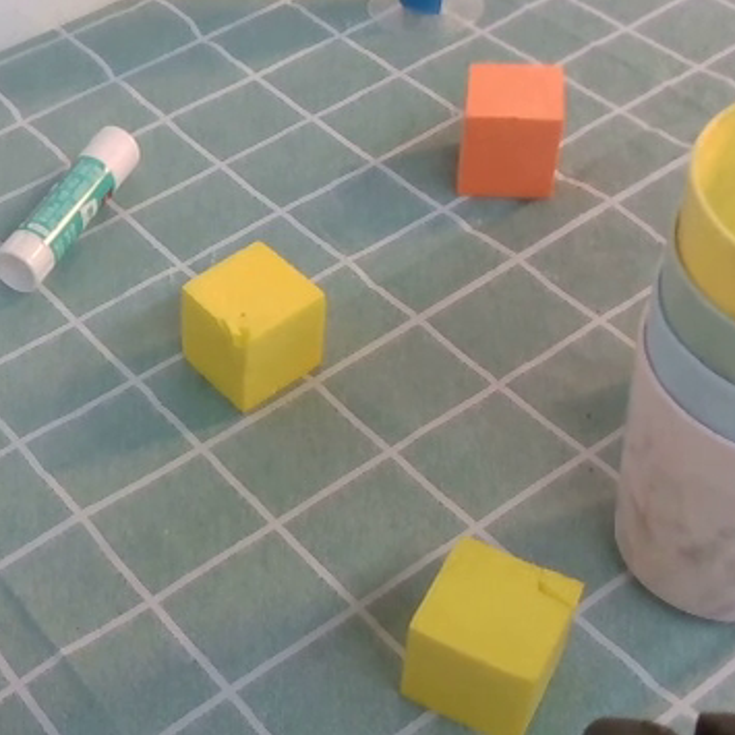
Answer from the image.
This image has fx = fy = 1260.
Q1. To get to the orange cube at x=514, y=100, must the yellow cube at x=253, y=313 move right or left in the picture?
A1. right

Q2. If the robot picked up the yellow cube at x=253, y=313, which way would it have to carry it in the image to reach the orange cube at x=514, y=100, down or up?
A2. up

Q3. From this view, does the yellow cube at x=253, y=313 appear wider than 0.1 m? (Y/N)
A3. N

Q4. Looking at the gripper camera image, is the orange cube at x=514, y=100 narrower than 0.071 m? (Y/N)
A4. Y

